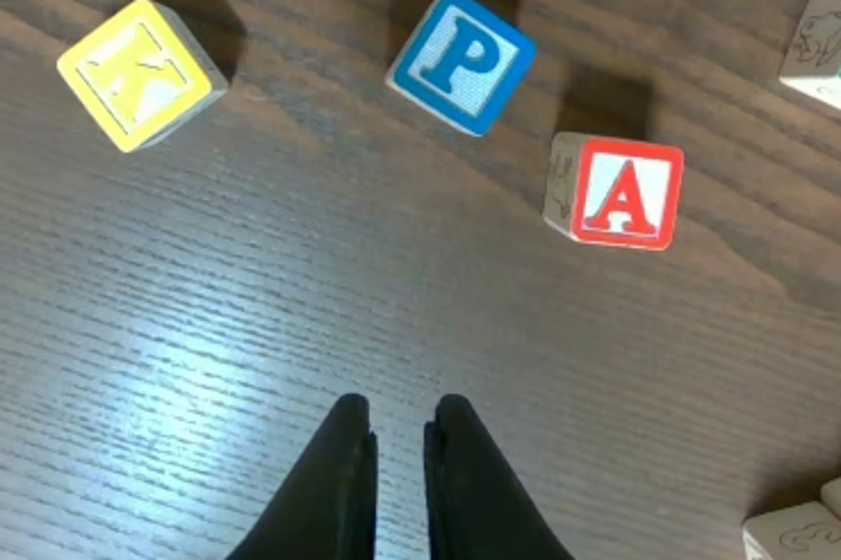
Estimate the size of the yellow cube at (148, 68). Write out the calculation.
Actual span ≈ 3.3 cm
Opposite edges: (89, 113), (192, 37)
Apparent span = √((192 − 89)² + (113 − 37)²) = 128 px
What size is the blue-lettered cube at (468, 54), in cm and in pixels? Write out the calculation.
Actual span ≈ 3.1 cm
Opposite edges: (431, 113), (494, 15)
Apparent span = √((494 − 431)² + (113 − 15)²) = 117 px
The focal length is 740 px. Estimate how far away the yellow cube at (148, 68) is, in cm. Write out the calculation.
Depth = focal length × actual span / apparent span = 740 × 3.3 / 128 = 19.1 cm
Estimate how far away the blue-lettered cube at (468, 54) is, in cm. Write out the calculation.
Depth = focal length × actual span / apparent span = 740 × 3.1 / 117 = 19.6 cm
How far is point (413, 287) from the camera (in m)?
0.23
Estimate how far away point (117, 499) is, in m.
0.24
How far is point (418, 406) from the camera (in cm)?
24.0
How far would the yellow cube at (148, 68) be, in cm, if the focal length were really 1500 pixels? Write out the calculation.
Depth = focal length × actual span / apparent span = 1500 × 3.3 / 128 = 38.7 cm
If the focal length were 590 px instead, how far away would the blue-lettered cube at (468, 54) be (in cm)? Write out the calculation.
Depth = focal length × actual span / apparent span = 590 × 3.1 / 117 = 15.6 cm
